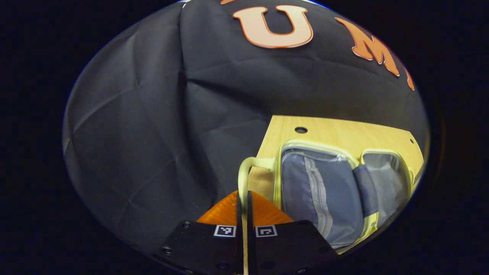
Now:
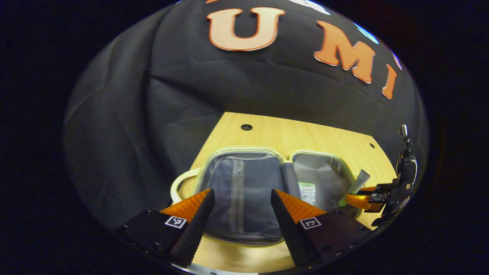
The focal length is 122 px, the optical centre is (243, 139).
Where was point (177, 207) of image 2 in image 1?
on the gripper
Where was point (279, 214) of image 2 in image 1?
on the gripper
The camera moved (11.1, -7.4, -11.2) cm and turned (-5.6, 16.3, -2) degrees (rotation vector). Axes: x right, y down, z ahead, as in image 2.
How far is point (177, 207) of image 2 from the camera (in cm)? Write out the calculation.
In image 1: it moves with the camera, so can't triangulate
Depth by eye ≈ 9.3 cm
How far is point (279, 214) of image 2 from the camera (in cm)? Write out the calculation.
In image 1: it moves with the camera, so can't triangulate
Depth by eye ≈ 9.7 cm
